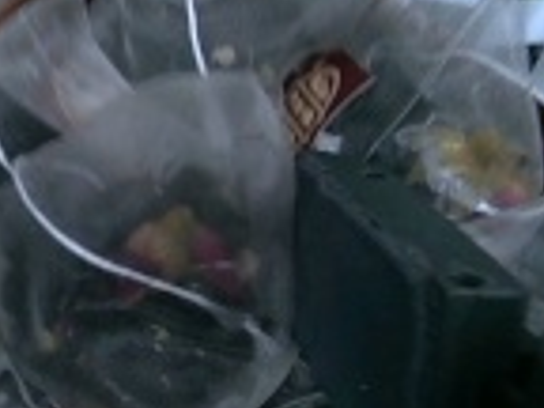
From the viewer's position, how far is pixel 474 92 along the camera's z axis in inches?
4.59

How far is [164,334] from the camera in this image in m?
0.089

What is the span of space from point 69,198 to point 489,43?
6.2cm

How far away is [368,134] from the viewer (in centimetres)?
11.6

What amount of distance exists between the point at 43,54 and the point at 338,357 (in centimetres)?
5.8

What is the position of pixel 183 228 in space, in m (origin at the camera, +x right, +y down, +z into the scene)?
(-0.010, 0.003, 0.090)

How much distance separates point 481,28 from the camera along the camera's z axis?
0.394ft

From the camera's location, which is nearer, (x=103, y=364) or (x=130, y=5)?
(x=103, y=364)

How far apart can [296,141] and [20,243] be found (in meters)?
0.043

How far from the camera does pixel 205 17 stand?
0.115m

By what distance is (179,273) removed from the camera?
0.090 m

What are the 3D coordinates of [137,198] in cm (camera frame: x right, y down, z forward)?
(-1.5, -0.1, 9.0)

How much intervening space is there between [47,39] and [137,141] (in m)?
0.032

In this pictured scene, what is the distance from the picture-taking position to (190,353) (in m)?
0.089

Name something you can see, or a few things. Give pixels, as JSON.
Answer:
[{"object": "mesh tea bag", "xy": [153, 270]}]

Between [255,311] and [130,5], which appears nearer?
[255,311]

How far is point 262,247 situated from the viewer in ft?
0.303
